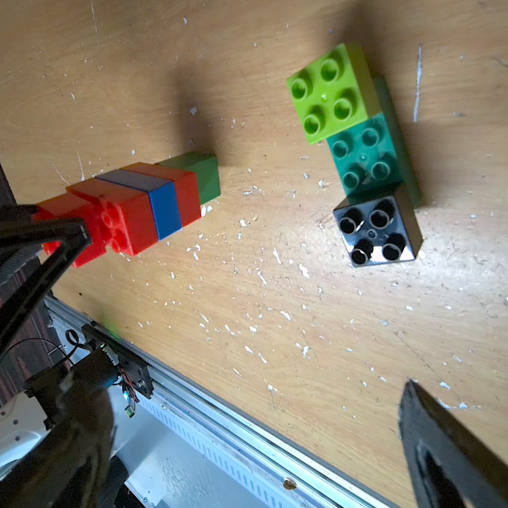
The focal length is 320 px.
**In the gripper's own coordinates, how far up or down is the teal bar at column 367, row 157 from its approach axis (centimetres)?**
Up 4 centimetres

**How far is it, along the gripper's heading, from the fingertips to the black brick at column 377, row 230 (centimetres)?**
7 centimetres

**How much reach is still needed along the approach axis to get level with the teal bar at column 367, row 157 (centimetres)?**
9 centimetres

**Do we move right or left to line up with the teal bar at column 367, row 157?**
Right

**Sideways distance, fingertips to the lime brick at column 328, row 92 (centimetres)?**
Right 3 centimetres

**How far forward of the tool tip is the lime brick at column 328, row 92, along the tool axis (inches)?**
3 inches

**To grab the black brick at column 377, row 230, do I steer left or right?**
Right

